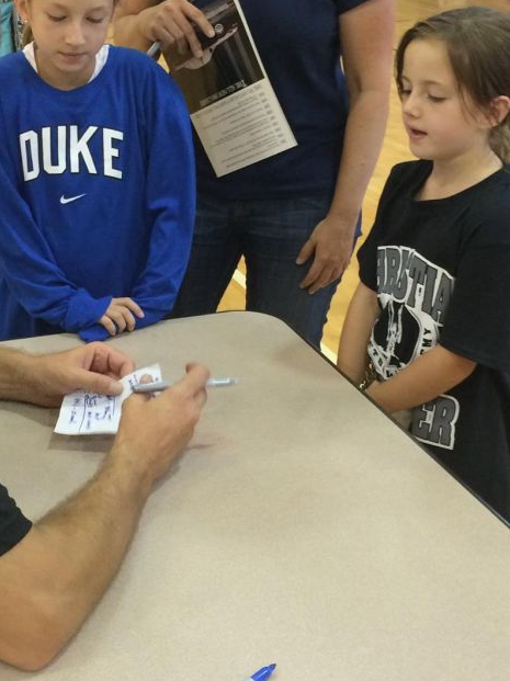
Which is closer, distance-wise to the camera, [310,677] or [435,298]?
[310,677]

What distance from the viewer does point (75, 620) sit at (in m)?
1.20

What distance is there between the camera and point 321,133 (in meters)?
2.32

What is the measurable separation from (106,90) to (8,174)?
28 cm

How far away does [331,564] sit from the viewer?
1.36 m

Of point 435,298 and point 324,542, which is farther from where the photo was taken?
point 435,298

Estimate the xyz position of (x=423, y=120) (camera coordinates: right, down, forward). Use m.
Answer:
(0.32, -0.42, 1.91)

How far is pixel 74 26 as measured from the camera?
1.98 meters

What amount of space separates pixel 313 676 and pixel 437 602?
8.3 inches

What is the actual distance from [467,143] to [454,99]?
9cm

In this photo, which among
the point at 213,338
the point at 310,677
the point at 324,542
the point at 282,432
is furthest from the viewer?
the point at 213,338

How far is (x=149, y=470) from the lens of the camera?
1.46m

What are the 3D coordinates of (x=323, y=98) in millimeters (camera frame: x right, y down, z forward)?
(156, -557, 2295)

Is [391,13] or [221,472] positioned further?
[391,13]

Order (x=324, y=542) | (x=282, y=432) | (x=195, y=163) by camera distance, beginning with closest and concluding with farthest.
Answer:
(x=324, y=542), (x=282, y=432), (x=195, y=163)

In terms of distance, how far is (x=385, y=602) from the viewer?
4.25 ft

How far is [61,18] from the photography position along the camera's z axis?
2.00 meters

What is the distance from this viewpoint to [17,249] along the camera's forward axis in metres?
2.05

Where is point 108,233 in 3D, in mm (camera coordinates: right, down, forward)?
(-318, -233, 2156)

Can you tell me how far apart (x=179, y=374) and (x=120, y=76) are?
2.31ft

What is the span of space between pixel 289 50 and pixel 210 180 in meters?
0.36

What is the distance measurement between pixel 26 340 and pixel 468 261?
0.86 m

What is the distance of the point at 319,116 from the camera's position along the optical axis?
2.30 m
